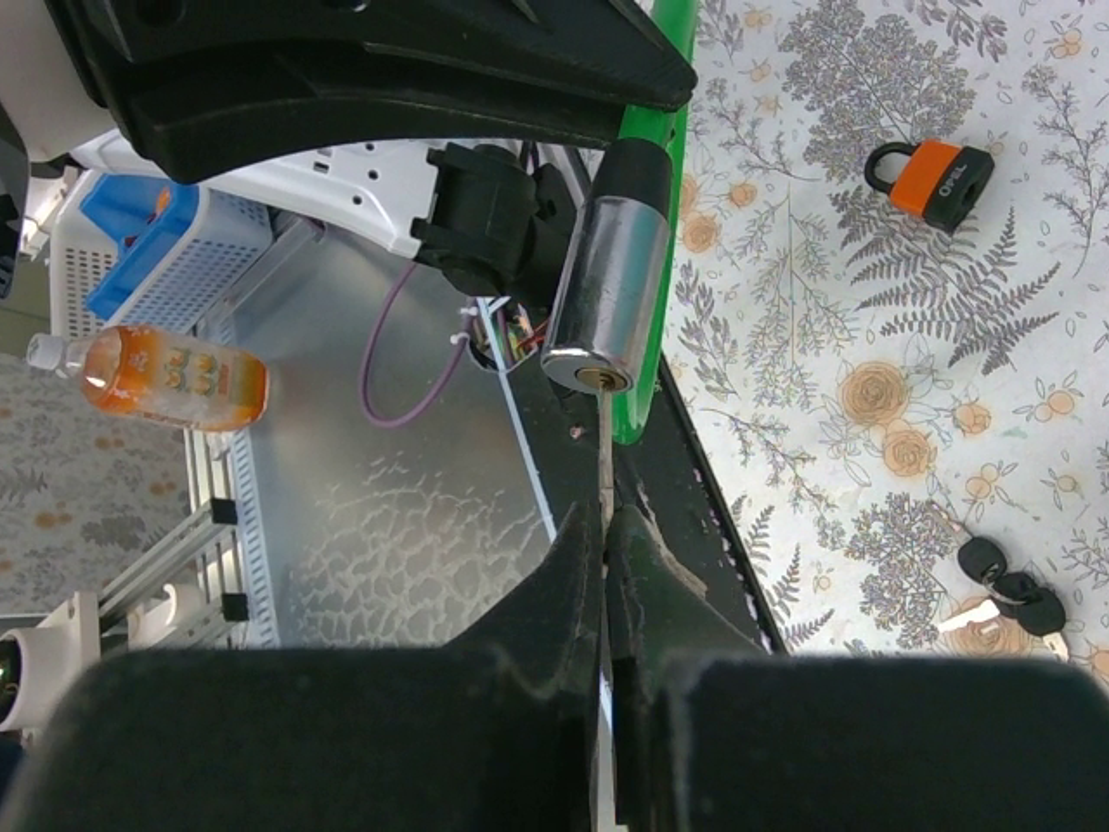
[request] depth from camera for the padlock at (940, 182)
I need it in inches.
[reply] 16.8 inches
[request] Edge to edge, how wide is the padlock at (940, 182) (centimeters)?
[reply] 4.3 centimeters
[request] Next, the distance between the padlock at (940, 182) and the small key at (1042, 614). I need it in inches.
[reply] 9.5 inches
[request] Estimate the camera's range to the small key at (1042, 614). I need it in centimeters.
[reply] 37.3 centimeters
